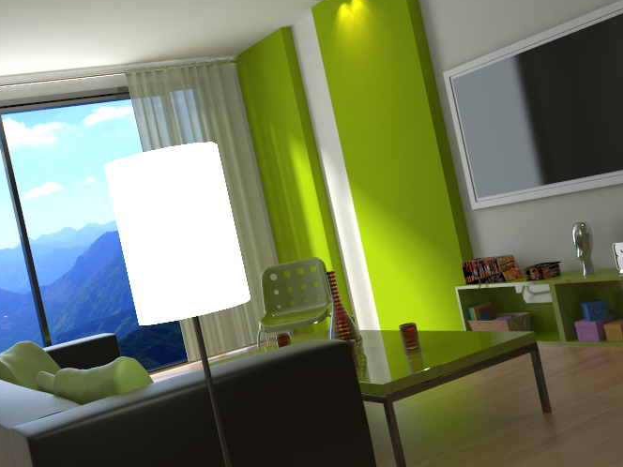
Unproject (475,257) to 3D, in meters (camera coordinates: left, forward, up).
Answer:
(-1.11, 5.72, -0.16)

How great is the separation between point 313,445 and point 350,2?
4.37 metres

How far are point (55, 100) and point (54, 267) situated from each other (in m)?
6.32

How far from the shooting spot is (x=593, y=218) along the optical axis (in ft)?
15.9

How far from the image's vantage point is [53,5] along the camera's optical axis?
5.06 metres

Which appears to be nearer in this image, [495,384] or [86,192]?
[495,384]

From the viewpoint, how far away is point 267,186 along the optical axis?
7.68m

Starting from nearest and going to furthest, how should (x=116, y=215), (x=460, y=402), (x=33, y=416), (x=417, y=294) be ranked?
(x=116, y=215), (x=33, y=416), (x=460, y=402), (x=417, y=294)

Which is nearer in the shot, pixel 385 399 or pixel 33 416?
pixel 33 416

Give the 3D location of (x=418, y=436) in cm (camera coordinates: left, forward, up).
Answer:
(-46, 359, -87)

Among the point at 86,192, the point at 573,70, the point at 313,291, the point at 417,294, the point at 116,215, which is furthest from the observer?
the point at 86,192

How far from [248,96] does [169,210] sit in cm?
589

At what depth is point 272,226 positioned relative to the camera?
25.4ft

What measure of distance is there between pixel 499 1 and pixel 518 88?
0.54m

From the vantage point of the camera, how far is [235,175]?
7.52m

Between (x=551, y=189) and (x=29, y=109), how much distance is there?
13.8ft

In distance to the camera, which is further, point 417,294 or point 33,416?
point 417,294

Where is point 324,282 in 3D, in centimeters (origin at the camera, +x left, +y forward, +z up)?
(-8, 554, -33)

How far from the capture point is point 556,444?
3.14 metres

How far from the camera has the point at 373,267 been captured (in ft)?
21.4

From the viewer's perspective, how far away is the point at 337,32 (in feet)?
20.8

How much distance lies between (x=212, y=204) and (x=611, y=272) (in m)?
3.27

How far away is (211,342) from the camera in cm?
721
